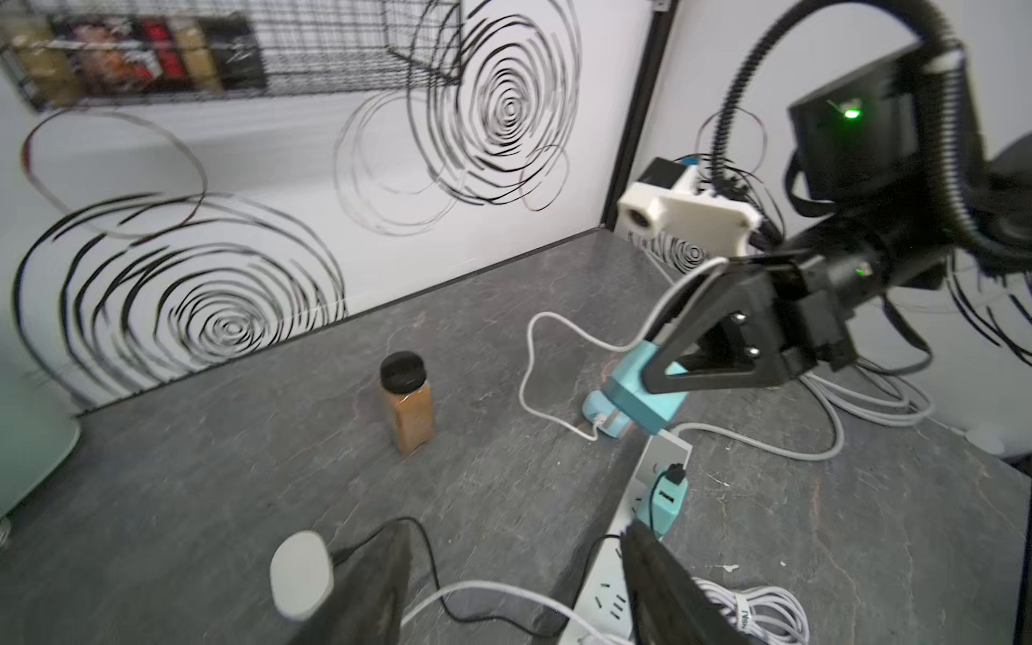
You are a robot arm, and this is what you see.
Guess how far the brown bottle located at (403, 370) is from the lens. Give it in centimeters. 34.5
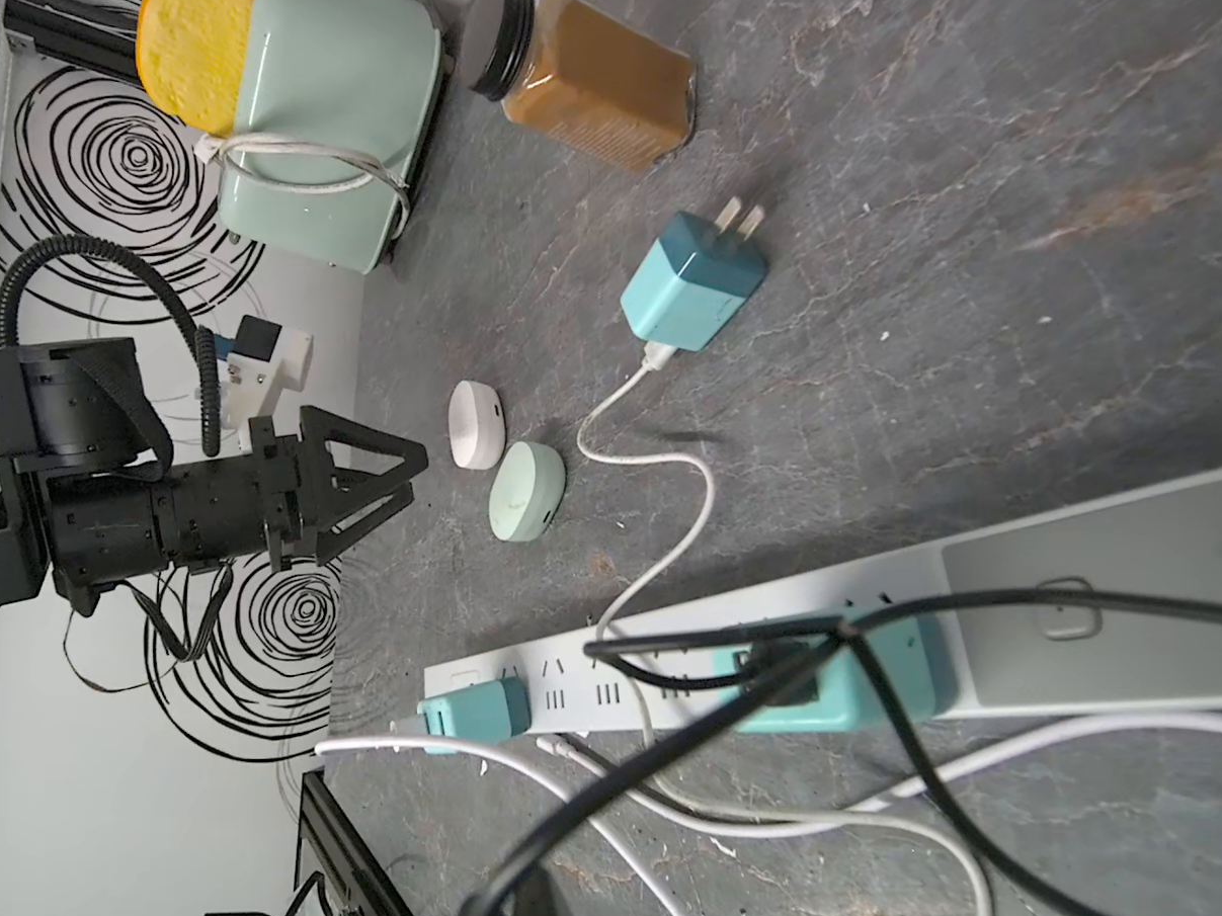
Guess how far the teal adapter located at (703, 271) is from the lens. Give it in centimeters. 28.5
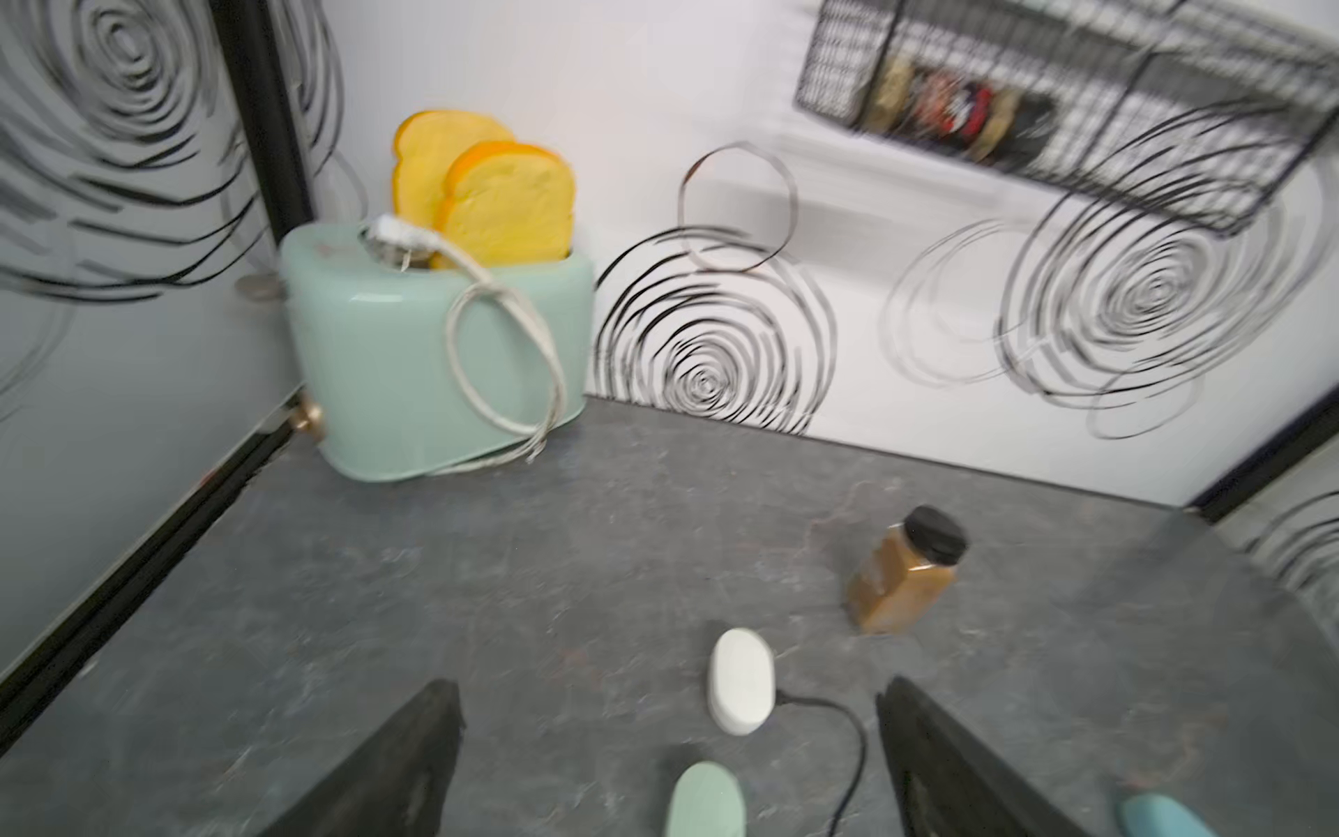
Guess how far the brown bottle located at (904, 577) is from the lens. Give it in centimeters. 34.3
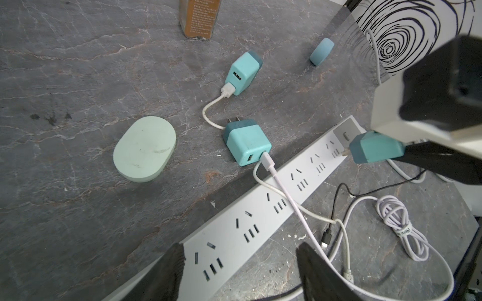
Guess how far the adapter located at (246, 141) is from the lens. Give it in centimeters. 18.6
